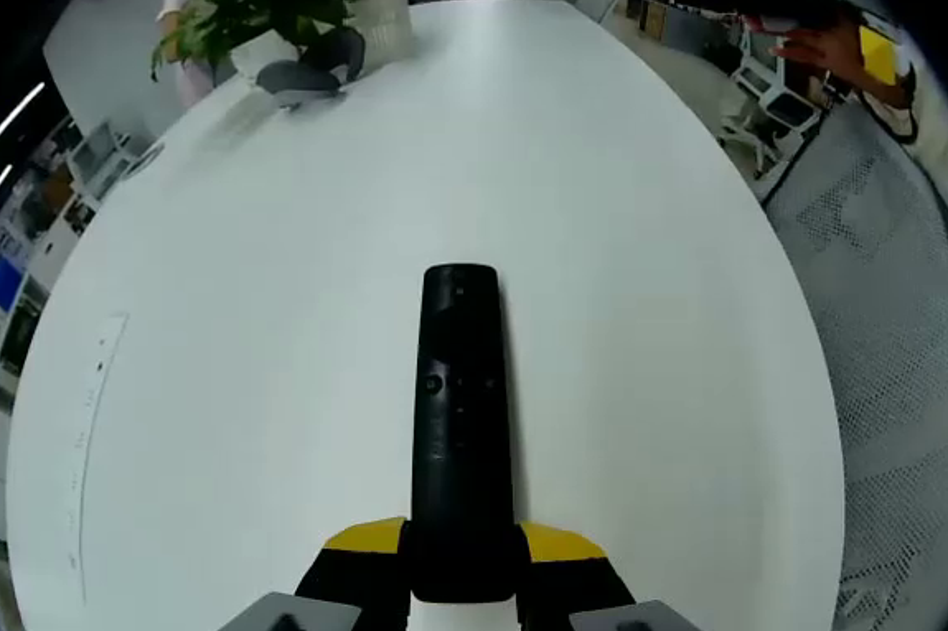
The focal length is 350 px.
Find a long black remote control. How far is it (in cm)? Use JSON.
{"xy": [462, 532], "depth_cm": 10.8}
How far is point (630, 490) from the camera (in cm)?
13.3
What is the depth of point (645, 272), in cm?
18.1
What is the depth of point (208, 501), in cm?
14.2
